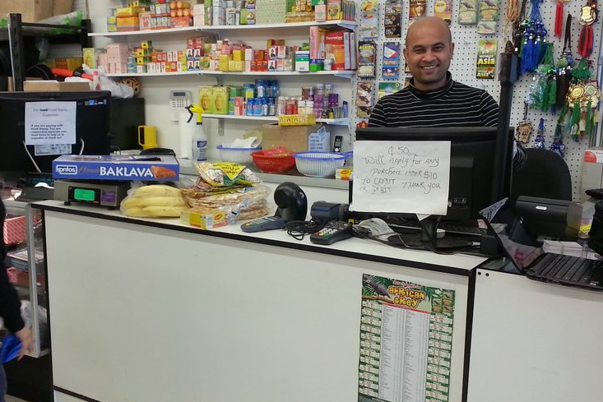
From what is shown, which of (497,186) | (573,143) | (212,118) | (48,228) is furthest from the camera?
(212,118)

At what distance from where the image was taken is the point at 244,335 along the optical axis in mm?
2381

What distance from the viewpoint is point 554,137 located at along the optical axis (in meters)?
3.95

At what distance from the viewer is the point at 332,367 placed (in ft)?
7.26

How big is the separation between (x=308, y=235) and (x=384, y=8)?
2.45 m

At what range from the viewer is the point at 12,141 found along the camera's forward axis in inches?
120

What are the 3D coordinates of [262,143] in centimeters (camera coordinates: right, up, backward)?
(-26, 37, -459)

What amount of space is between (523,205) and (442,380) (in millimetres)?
603

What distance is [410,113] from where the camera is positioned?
315 centimetres

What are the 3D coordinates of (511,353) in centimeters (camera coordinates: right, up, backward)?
(55, -40, -190)

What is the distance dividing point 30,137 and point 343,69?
1986mm

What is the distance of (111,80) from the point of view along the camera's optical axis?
5.24 meters

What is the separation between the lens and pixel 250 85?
15.6 ft

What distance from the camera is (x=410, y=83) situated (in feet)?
10.8

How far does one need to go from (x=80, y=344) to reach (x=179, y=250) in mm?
724

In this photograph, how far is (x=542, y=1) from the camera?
12.9 feet

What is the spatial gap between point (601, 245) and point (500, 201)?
1.09ft

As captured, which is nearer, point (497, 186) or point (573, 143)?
point (497, 186)

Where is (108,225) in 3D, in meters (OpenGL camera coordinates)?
(-0.75, -0.09, -2.67)

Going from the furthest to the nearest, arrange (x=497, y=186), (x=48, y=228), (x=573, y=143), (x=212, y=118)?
(x=212, y=118), (x=573, y=143), (x=48, y=228), (x=497, y=186)

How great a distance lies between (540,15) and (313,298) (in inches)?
97.5

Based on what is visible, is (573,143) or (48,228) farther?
(573,143)

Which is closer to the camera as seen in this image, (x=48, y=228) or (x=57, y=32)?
(x=48, y=228)
